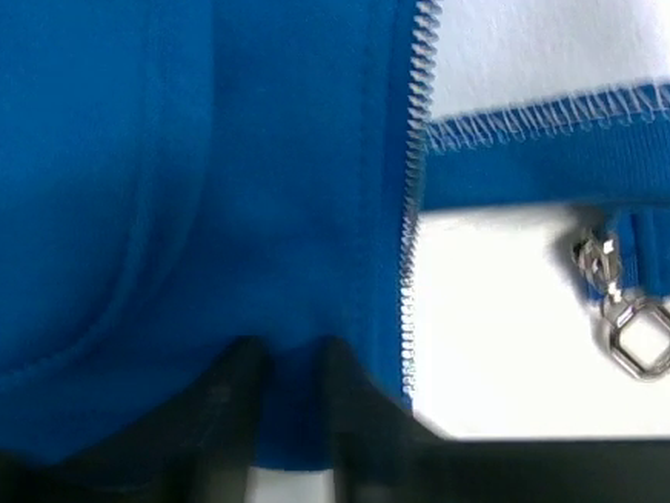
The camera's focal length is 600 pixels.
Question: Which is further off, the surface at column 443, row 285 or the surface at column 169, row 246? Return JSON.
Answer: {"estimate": "surface at column 443, row 285"}

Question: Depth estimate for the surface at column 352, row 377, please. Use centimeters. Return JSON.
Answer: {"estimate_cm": 10.8}

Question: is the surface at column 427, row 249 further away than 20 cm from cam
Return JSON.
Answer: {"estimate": false}

